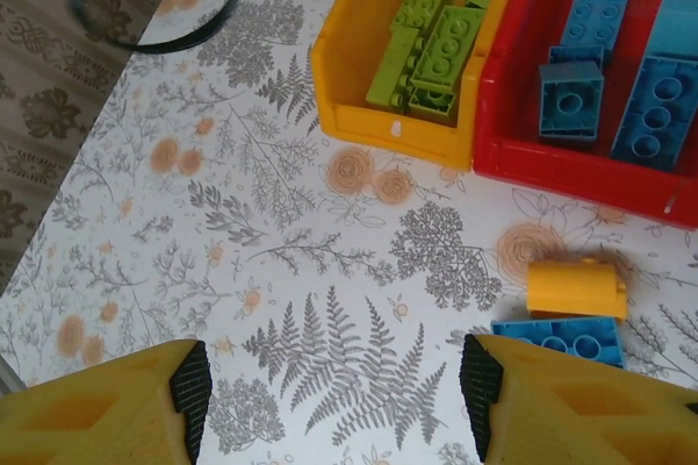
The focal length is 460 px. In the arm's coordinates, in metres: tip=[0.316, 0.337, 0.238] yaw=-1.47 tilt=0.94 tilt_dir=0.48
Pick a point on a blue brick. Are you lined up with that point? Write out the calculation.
Blue brick: pixel (588, 337)
Going straight down, the gripper lands at: (495, 371)
Gap right in the image ≈ 0.053 m
Gap up in the image ≈ 0.015 m
Image right, in the arm's axes = (cos(yaw), sin(yaw)) = (cos(-1.47), sin(-1.47)) = (0.101, -0.995)
Image up, in the arm's axes = (-sin(yaw), cos(yaw)) = (0.995, 0.101)
Move = gap right × image right + gap up × image up = 0.053 × (0.101, -0.995) + 0.015 × (0.995, 0.101) = (0.020, -0.051) m
Target = tip + move = (0.316, 0.337) + (0.020, -0.051) = (0.336, 0.286) m
Distance to move = √(0.020² + (-0.051)²) = 0.055 m
Lined up (within 0.02 m)? 0.055 ≥ 0.02, so no
